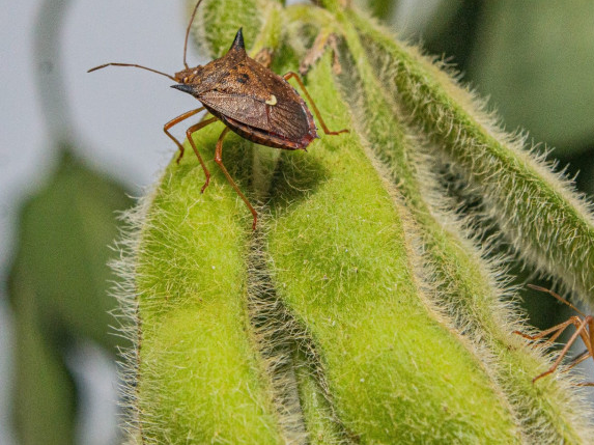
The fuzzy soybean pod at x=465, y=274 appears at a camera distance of 0.09 m.
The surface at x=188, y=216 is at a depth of 0.09 m.
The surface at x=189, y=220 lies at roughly 0.09 m from the camera.
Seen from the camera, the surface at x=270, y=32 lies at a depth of 0.10 m.
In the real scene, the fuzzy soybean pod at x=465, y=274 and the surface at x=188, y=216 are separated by 0.02 m, point to point.
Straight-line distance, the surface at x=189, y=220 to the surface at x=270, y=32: 0.02 m.
